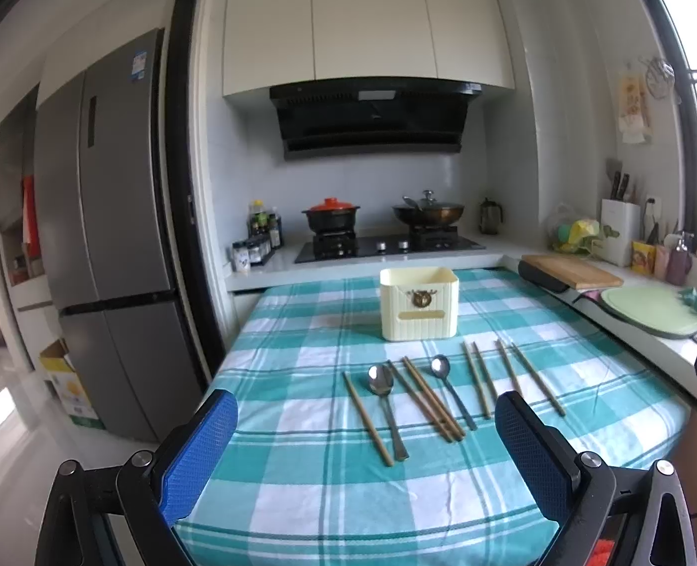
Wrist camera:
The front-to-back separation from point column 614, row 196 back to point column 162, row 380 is 0.275 meters.
